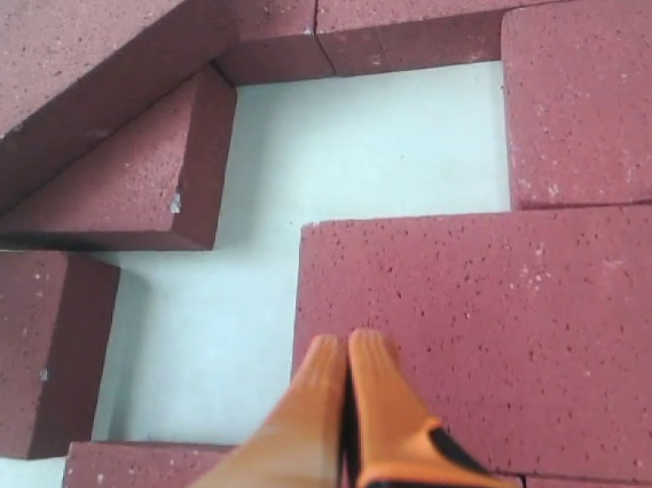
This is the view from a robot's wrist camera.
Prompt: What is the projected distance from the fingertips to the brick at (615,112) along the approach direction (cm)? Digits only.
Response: 18.4

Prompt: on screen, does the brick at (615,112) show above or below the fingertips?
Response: above

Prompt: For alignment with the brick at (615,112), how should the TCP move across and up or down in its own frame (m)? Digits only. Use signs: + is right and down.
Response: (0.133, -0.025)

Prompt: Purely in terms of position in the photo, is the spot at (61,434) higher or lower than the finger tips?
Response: lower

